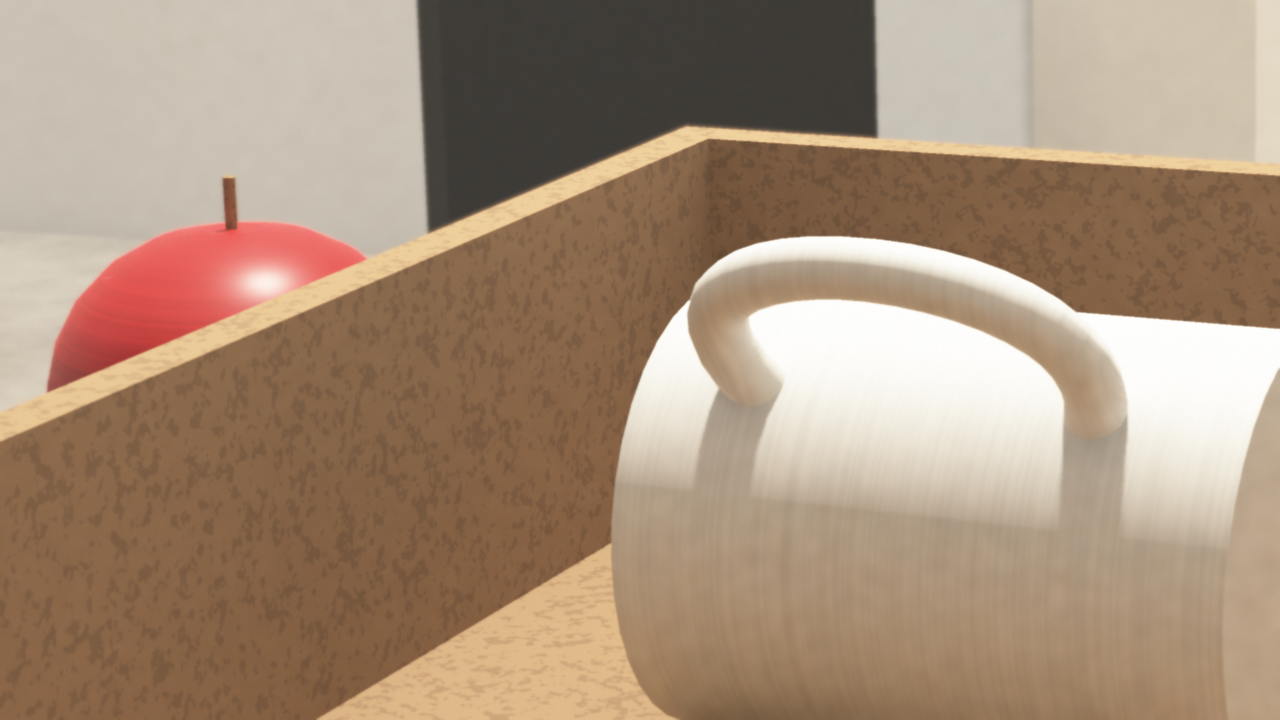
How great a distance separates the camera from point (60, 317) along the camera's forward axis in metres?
4.172

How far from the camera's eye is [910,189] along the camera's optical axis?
0.788m

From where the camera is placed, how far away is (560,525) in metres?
0.762

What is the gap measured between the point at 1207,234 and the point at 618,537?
173 millimetres

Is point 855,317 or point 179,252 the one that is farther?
point 179,252

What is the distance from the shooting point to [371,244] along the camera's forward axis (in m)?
4.412

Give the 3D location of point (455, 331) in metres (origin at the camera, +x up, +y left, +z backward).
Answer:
(0.005, 0.033, -0.719)

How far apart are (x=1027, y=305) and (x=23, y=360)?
3470 mm

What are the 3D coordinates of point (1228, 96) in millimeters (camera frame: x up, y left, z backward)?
(211, -472, -3177)

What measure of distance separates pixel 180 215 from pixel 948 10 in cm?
95.9

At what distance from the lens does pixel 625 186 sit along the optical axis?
0.775 metres

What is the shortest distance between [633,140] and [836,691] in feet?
9.380

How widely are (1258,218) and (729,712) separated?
0.168 m

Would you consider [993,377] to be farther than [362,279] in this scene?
No

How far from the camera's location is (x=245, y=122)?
4438 millimetres

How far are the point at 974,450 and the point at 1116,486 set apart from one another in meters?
0.024

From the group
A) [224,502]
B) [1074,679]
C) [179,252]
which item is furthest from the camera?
[179,252]

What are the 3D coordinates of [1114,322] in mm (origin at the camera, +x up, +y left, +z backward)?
(6, -76, -634)

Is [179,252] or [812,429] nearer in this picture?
[812,429]

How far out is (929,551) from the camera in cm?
61.7

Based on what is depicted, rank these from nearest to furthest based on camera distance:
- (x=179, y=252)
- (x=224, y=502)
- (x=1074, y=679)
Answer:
(x=1074, y=679) < (x=224, y=502) < (x=179, y=252)

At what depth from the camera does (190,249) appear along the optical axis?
2.469 feet

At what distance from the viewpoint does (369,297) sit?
0.691m
